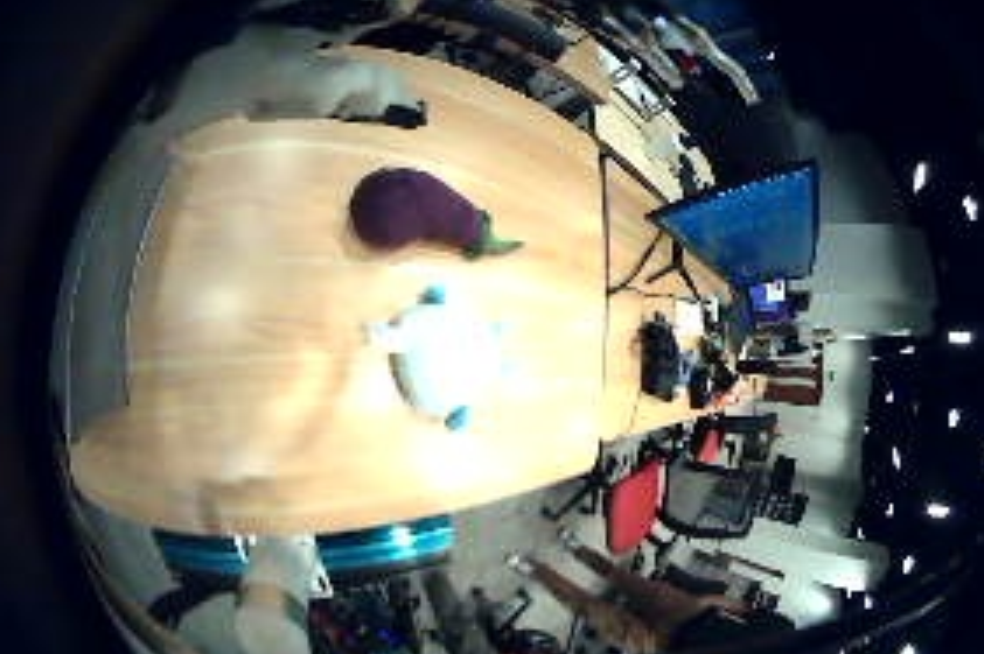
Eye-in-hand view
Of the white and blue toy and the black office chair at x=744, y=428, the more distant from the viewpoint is the black office chair.
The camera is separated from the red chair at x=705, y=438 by 1.676 metres.
